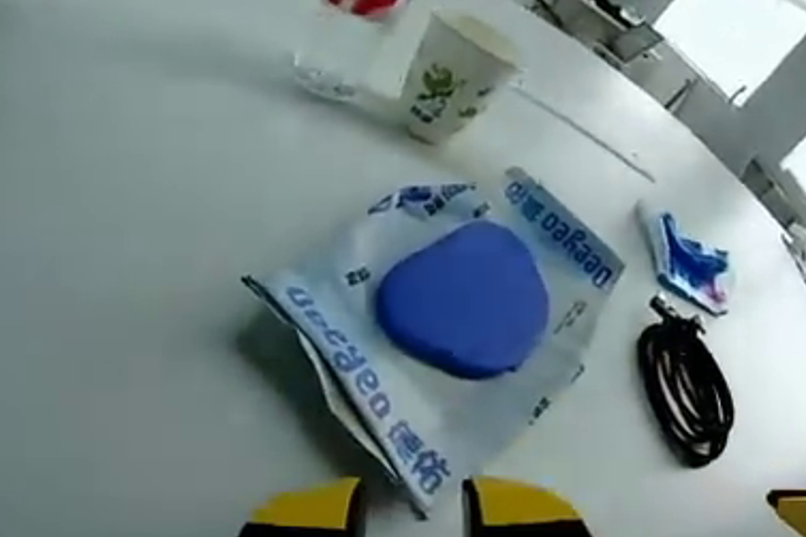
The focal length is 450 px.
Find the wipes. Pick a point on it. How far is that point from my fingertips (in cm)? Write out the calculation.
Where the fingertips would meet: pixel (407, 457), depth ≈ 12.4 cm
Wipes: pixel (458, 304), depth ≈ 20.6 cm
Ahead = object depth − fingertip depth = 20.6 − 12.4 = 8.2 cm
Right of the fingertips ≈ 2.2 cm
Down from the fingertips ≈ -4.1 cm
Straight-line distance = √(ahead² + right² + down²) = √(8.2² + 2.2² + (-4.1)²) = 9.4 cm
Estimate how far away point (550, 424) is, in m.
0.206
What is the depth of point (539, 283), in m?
0.245
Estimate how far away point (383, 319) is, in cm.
18.6
